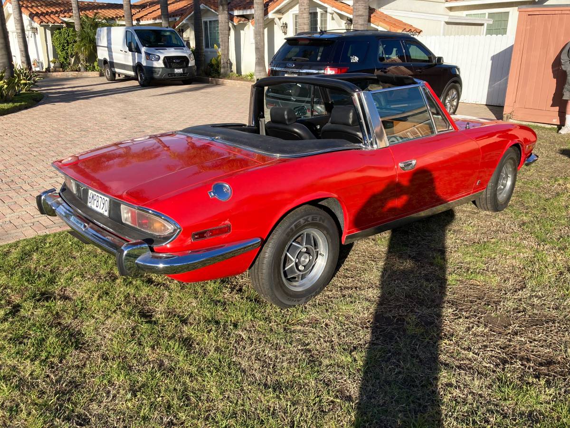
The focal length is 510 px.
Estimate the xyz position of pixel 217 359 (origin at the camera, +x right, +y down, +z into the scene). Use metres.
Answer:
(-0.41, 0.88, 3.07)

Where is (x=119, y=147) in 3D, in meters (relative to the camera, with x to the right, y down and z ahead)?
(-1.37, -0.55, 4.21)

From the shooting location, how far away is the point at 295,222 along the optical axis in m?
3.45

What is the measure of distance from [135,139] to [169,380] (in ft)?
7.96

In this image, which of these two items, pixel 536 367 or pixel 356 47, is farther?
pixel 356 47

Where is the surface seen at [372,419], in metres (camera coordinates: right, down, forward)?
(0.45, 1.06, 2.63)

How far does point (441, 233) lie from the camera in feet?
16.3

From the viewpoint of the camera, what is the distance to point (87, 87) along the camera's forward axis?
63.7 ft

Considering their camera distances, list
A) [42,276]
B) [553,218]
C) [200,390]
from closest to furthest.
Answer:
[200,390]
[42,276]
[553,218]

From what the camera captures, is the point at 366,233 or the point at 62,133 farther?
the point at 62,133

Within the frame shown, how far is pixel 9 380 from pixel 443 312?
2791 millimetres

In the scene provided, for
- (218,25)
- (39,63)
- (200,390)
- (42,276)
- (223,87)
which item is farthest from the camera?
(39,63)

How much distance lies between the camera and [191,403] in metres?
2.72

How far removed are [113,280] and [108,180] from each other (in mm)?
909

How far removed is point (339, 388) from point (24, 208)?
438 centimetres

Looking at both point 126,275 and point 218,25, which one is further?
point 218,25

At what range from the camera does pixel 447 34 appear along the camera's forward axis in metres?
20.4

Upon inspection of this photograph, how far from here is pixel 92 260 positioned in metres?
4.33

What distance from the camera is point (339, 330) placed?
3.39 metres

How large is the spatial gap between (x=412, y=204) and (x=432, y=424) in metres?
2.12

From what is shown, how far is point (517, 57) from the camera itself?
36.1 feet

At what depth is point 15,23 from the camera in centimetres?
2520

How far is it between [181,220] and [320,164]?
3.73ft
